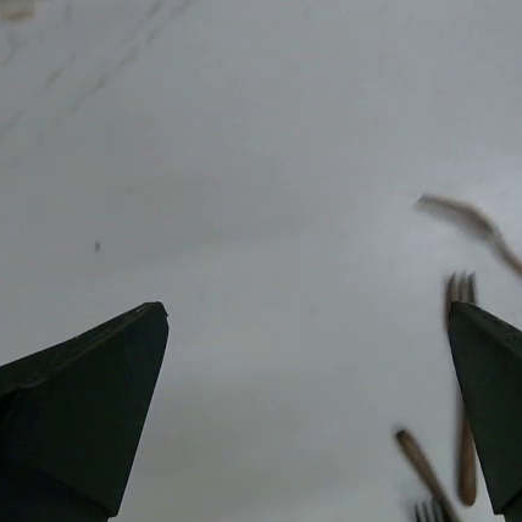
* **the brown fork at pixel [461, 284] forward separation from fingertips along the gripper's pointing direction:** 12.6 centimeters
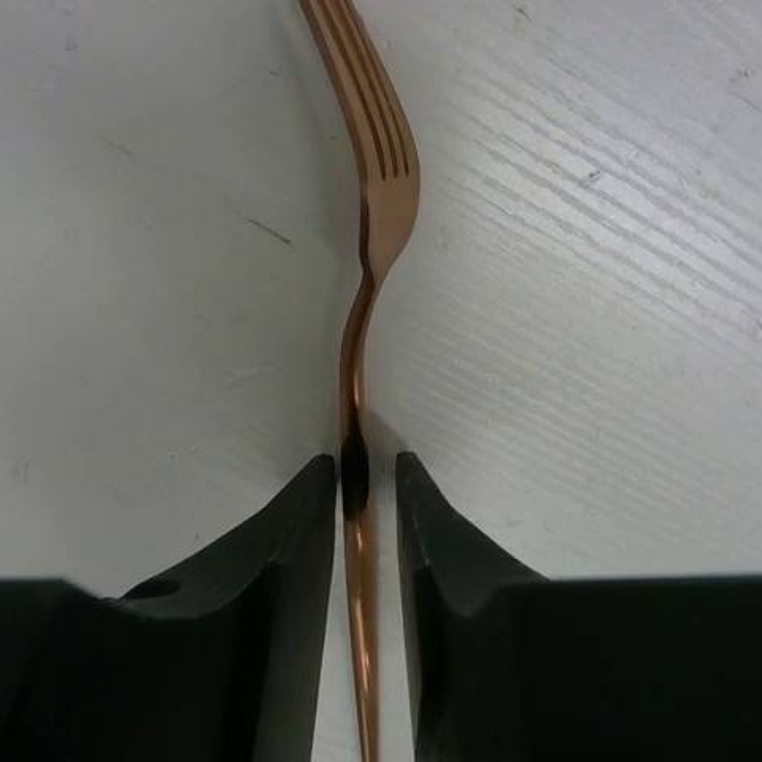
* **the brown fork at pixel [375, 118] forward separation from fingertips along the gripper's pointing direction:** 3.6 centimeters
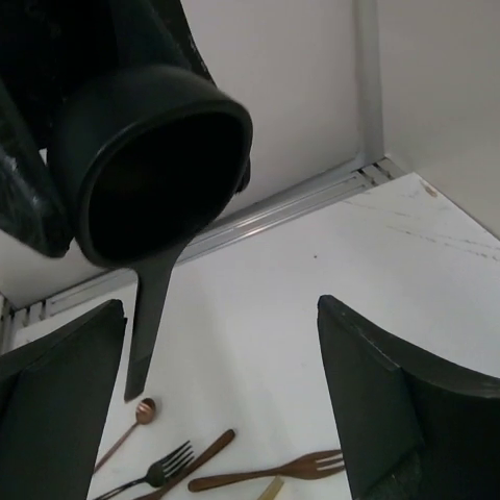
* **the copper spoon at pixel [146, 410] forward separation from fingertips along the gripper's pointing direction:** 8.5 centimeters
